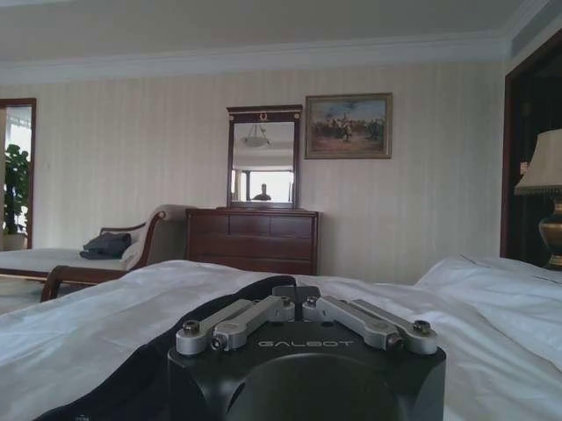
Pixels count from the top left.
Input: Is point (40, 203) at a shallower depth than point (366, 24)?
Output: no
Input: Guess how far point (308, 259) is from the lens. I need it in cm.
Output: Roughly 282 centimetres from the viewpoint.
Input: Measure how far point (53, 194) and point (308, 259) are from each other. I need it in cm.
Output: About 299 centimetres, straight-line.
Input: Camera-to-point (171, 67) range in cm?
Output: About 356 centimetres from the camera.
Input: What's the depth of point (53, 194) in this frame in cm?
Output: The camera is 381 centimetres from point (53, 194).
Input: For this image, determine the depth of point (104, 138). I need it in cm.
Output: I'd say 371 centimetres.
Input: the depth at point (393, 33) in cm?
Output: The depth is 307 centimetres.
